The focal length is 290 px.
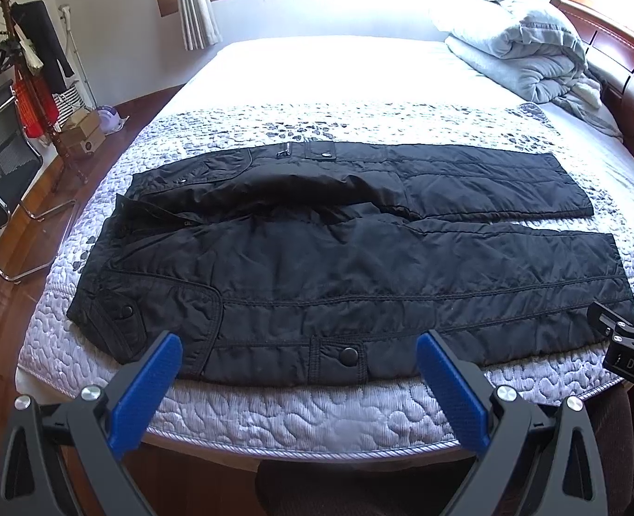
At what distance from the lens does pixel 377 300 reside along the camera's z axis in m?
0.303

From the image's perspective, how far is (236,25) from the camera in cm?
142.4

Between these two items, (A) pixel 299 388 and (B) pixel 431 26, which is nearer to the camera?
(A) pixel 299 388

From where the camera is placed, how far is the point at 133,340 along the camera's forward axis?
0.272 meters

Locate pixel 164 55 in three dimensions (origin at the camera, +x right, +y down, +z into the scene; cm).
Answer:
(-112.9, -154.6, 153.4)

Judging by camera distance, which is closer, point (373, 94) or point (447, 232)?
point (447, 232)

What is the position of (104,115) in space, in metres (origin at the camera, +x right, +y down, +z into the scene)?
(-1.733, -1.181, 1.647)

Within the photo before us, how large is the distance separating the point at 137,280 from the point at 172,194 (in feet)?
0.470

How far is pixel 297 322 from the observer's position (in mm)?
294

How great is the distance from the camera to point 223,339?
0.281 metres

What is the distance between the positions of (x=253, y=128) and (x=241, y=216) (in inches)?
12.26

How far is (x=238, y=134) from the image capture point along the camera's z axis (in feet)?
1.873

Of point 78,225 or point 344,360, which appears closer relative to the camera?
point 344,360

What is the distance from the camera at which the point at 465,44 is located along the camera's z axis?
0.866 meters

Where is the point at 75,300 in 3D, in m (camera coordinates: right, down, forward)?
(-0.338, 0.061, 0.292)

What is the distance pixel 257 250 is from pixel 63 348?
0.326m

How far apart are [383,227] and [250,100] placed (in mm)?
602

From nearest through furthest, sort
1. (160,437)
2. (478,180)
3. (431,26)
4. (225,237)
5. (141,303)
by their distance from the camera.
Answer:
1. (160,437)
2. (141,303)
3. (225,237)
4. (478,180)
5. (431,26)

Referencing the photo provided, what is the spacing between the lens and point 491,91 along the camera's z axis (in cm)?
75.7

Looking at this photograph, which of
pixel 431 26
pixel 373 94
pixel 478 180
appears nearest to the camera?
pixel 478 180

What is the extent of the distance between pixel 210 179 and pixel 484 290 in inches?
16.53

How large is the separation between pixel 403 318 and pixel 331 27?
2.008 m

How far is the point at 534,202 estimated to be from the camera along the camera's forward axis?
39.7cm
